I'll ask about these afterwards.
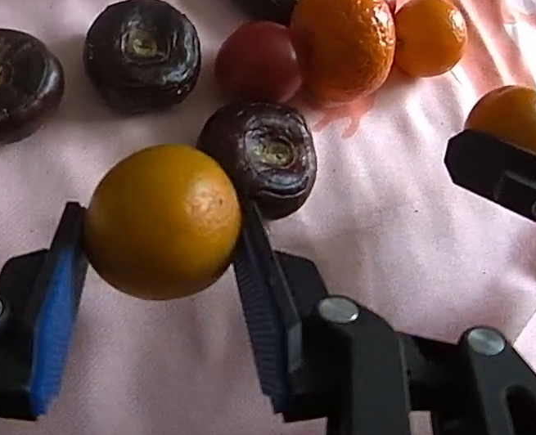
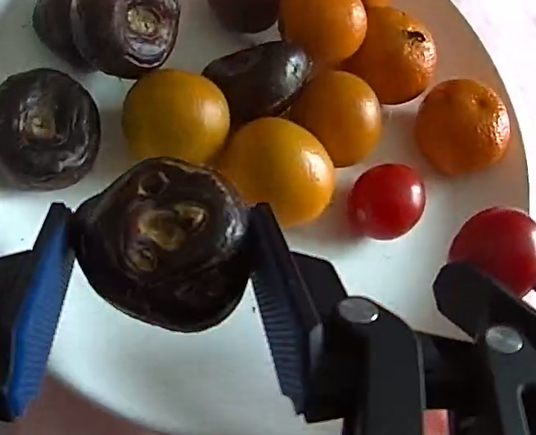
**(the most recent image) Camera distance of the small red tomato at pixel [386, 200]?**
Depth: 7.3 inches.

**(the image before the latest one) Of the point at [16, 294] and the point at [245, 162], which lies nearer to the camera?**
It looks like the point at [16, 294] is nearer.

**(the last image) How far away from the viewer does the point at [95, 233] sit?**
4.4 inches or so.

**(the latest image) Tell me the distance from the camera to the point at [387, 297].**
The depth is 7.9 inches.

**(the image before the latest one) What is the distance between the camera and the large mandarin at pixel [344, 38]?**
6.4 inches or so.

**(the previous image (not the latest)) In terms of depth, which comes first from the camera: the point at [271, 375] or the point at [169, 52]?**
The point at [271, 375] is in front.

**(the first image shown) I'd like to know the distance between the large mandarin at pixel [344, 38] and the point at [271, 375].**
Somewhere around 4.7 inches.

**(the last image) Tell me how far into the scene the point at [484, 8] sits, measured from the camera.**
Roughly 12.1 inches.

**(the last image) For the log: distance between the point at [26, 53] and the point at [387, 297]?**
It comes to 6.8 inches.

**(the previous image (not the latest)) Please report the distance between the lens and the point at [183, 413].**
It's 5.4 inches away.

